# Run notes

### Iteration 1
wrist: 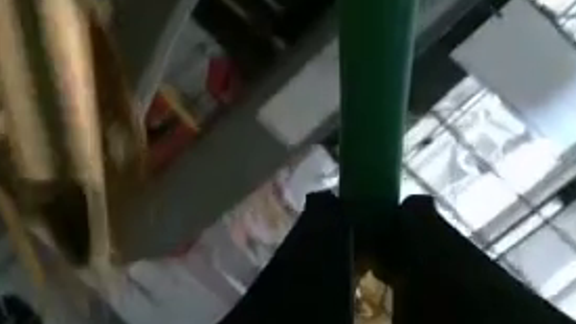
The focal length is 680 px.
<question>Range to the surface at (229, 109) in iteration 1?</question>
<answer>Roughly 157 millimeters</answer>

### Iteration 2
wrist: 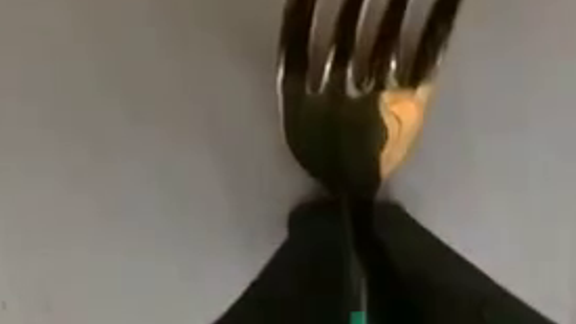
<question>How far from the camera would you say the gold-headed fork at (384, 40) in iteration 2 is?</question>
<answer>Roughly 87 millimeters</answer>
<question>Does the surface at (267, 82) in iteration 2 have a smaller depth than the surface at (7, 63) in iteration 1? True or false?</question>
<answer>True</answer>
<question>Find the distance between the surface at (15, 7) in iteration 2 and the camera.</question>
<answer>Roughly 78 millimeters</answer>
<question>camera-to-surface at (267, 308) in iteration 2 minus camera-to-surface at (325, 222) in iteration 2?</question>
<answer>Roughly -24 millimeters</answer>
